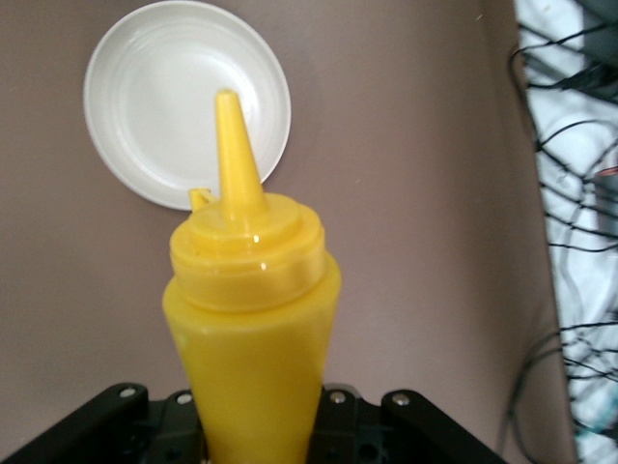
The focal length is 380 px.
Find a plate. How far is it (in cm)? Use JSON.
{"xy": [159, 67], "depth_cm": 37.6}
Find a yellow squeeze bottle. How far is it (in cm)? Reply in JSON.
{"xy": [252, 294], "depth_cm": 8.4}
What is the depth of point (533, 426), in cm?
57.4
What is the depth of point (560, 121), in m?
0.454
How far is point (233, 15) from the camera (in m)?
0.357
